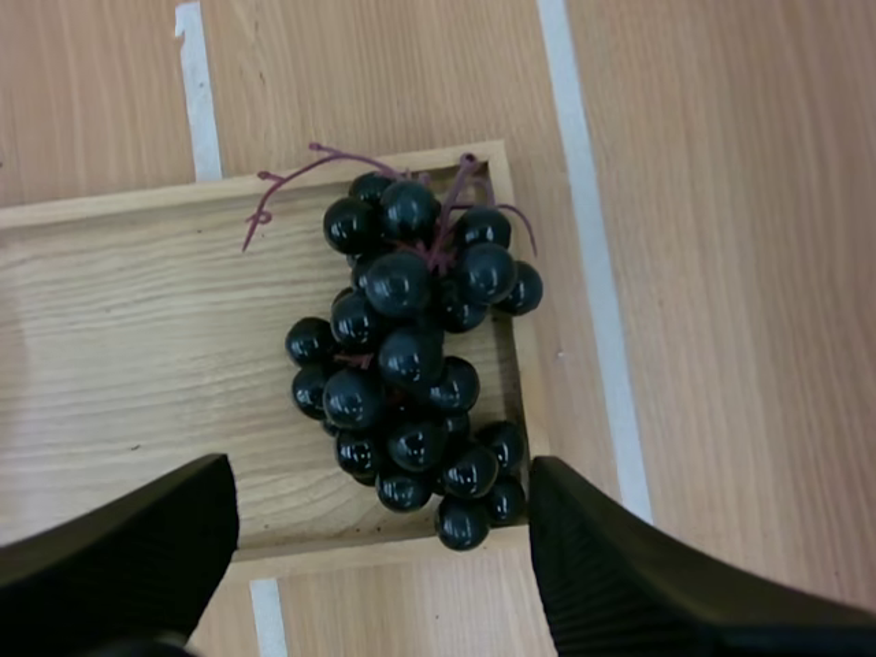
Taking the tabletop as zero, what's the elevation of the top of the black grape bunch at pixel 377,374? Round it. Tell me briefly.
It reaches 3 inches.
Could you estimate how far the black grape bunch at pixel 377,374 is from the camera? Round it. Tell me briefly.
Looks like 7 inches.
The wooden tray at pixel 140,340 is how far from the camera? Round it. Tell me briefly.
9 inches from the camera.
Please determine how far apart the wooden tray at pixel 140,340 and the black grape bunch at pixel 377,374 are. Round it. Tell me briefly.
I get 5 inches.
